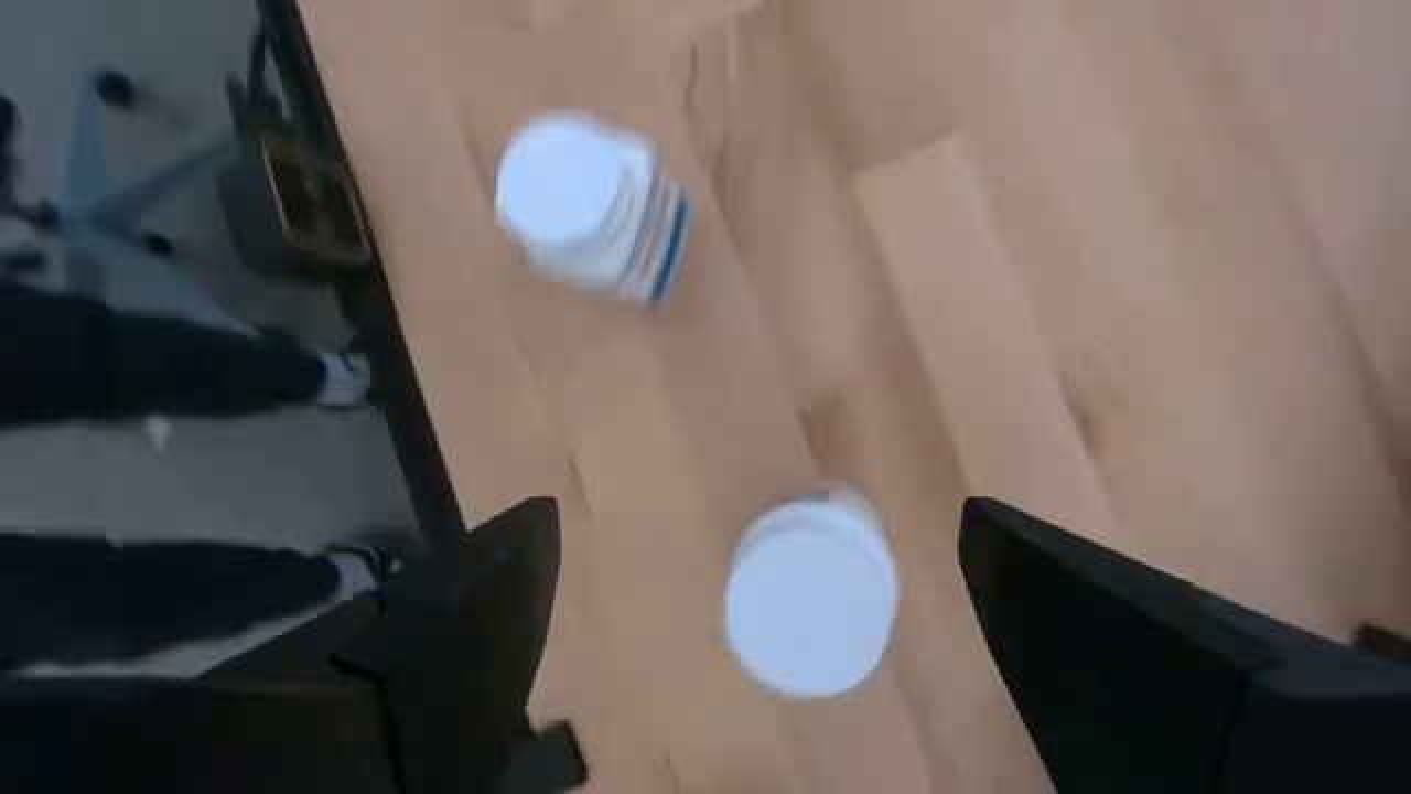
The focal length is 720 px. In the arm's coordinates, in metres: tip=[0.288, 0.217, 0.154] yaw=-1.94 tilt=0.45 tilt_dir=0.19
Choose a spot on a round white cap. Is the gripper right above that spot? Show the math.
Round white cap: at (814, 596)
Where the gripper would land: (835, 462)
Error right in the image ≈ 0.000 m
Error up in the image ≈ -0.029 m
Image right, in the arm's axes = (cos(yaw), sin(yaw)) = (cos(-1.94), sin(-1.94)) = (-0.361, -0.933)
Image up, in the arm's axes = (-sin(yaw), cos(yaw)) = (0.933, -0.361)
Move = error right · image right + error up · image up = 0.000 · (-0.361, -0.933) + (-0.029) · (0.933, -0.361) = (-0.027, 0.010) m
New position = tip + move = (0.288, 0.217) + (-0.027, 0.010) = (0.261, 0.227) m
Length of the move = √((-0.027)² + 0.010²) = 0.029 m
Lined up (within 0.02 m)? 0.029 ≥ 0.02, so no
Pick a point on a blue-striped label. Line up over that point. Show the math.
Blue-striped label: at (660, 239)
Where the gripper would land: (835, 462)
Error right in the image ≈ -0.061 m
Error up in the image ≈ 0.080 m
Image right, in the arm's axes = (cos(yaw), sin(yaw)) = (cos(-1.94), sin(-1.94)) = (-0.361, -0.933)
Image up, in the arm's axes = (-sin(yaw), cos(yaw)) = (0.933, -0.361)
Move = error right · image right + error up · image up = -0.061 · (-0.361, -0.933) + 0.080 · (0.933, -0.361) = (0.097, 0.028) m
New position = tip + move = (0.288, 0.217) + (0.097, 0.028) = (0.385, 0.245) m
Length of the move = √(0.097² + 0.028²) = 0.101 m
Lined up already (within 0.02 m)? 0.101 ≥ 0.02, so no
